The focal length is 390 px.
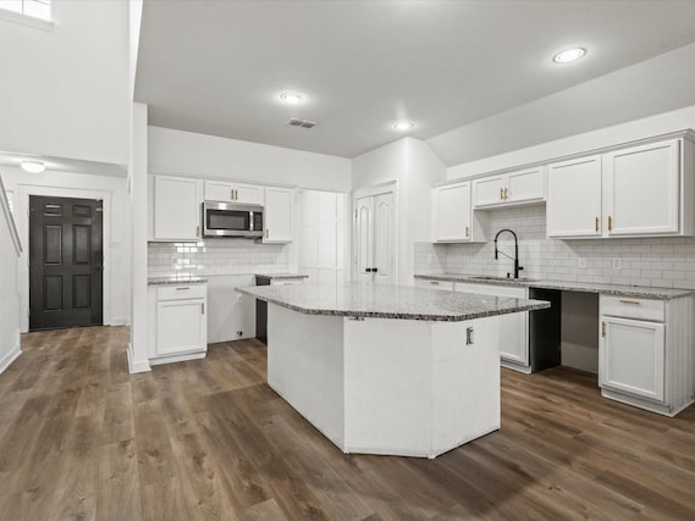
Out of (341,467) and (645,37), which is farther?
(645,37)

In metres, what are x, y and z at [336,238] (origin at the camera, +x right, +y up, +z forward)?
(-0.18, 0.36, 6.33)

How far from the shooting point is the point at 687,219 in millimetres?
2962

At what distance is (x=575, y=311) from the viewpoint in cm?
392

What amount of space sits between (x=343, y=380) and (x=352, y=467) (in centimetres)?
46

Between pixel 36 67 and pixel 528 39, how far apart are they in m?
5.82

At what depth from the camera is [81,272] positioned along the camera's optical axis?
6232mm

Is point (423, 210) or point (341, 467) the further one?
point (423, 210)

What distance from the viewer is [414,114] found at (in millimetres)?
4065

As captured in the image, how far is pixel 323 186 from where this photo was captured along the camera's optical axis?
567 cm

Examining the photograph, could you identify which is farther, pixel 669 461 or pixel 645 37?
pixel 645 37

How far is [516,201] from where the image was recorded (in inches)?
163

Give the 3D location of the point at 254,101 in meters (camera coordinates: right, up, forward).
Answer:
(-0.90, 1.54, 3.79)

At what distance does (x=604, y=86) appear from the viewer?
326 cm

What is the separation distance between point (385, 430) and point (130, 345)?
11.3 ft

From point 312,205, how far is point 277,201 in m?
1.91

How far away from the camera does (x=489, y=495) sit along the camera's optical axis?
1.87 meters

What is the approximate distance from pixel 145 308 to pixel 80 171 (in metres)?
3.49

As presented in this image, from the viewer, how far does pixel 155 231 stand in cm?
442

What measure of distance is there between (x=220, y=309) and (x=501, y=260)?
3559 mm

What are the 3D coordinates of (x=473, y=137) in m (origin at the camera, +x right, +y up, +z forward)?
(1.45, 1.42, 4.50)

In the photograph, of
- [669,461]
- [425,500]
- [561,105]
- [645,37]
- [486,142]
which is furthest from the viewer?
[486,142]

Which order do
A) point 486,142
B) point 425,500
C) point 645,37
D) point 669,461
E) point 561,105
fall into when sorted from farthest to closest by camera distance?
point 486,142
point 561,105
point 645,37
point 669,461
point 425,500
